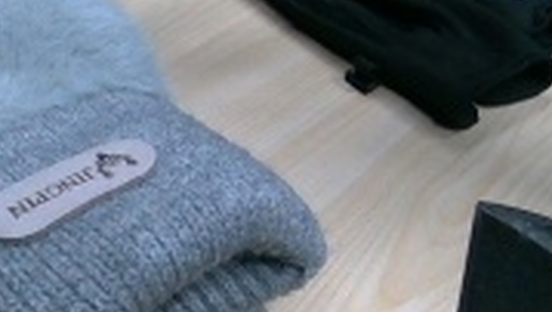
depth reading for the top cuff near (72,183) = 12.7 centimeters
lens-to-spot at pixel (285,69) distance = 30.3 centimeters
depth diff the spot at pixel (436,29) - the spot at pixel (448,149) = 5.4 centimeters
